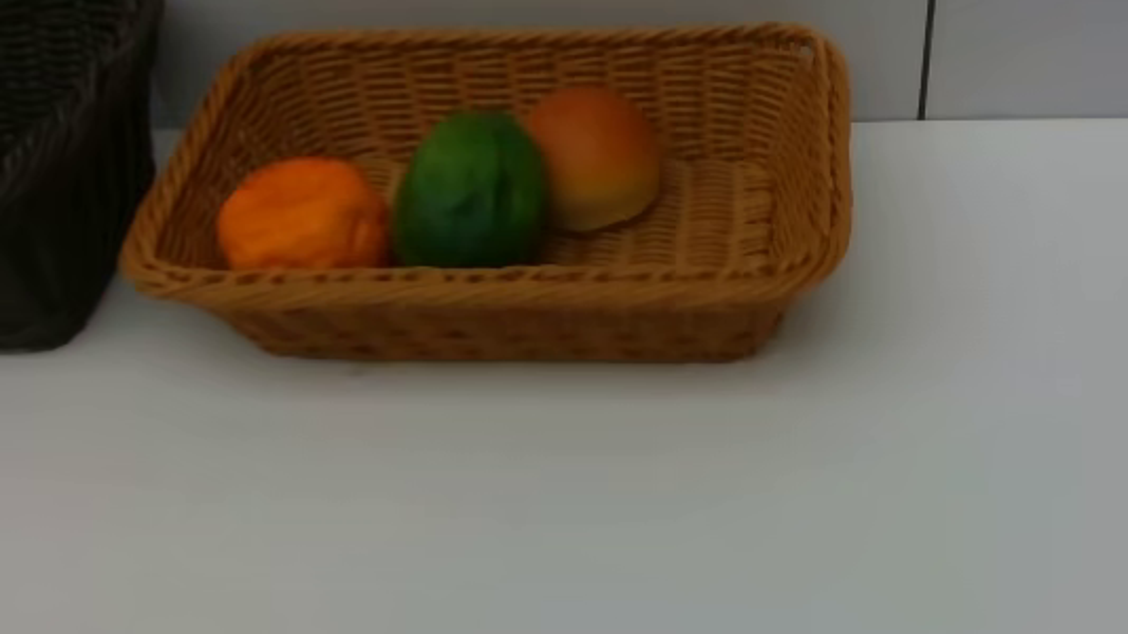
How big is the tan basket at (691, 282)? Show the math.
True size ≈ 28.9 cm
Opposite edges: (151, 193), (850, 193)
Size in the image = 850 − 151 = 699 px
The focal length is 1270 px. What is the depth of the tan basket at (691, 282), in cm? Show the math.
Depth = focal length × true size ÷ size in the image = 1270 × 28.9 ÷ 699 = 52.5 cm
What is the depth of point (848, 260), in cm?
58.3
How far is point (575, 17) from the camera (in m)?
0.62
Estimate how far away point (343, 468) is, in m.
0.52
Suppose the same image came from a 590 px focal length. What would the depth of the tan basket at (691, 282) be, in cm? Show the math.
Depth = focal length × true size ÷ size in the image = 590 × 28.9 ÷ 699 = 24.4 cm
